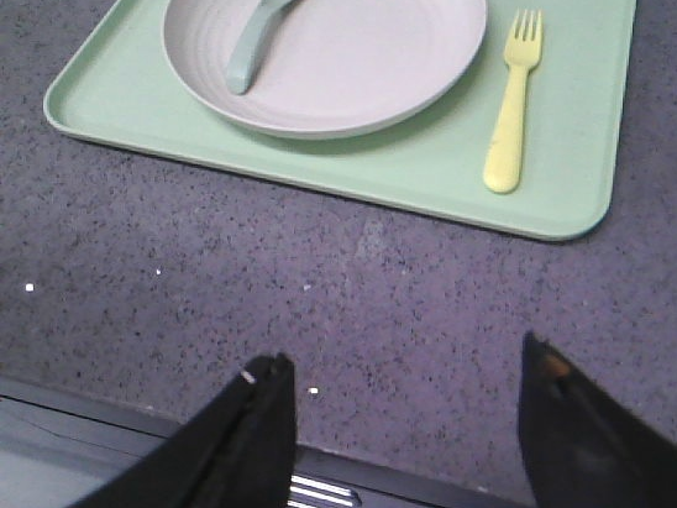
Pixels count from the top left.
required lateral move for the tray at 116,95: left
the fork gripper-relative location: 9 cm to the right, 4 cm up and 35 cm forward
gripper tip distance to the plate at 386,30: 38 cm
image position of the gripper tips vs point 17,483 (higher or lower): higher
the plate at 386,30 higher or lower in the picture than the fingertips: higher
